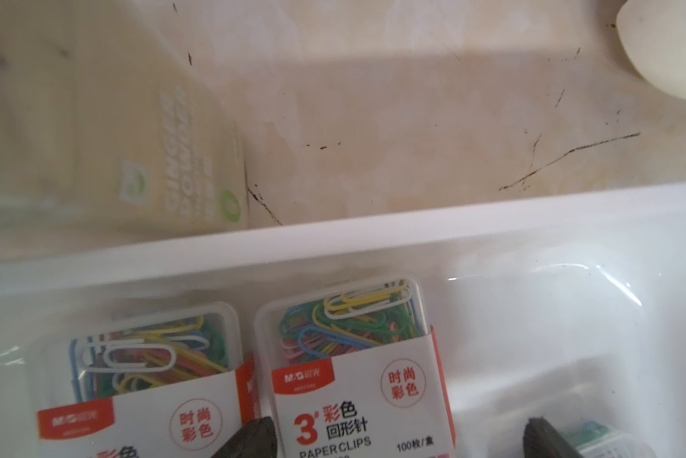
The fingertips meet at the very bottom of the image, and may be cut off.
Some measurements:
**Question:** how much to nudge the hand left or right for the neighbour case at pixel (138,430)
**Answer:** Left 65 millimeters

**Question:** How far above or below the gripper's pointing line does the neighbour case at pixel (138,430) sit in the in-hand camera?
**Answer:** Up 11 millimeters

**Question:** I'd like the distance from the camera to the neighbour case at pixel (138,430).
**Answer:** 86 millimeters

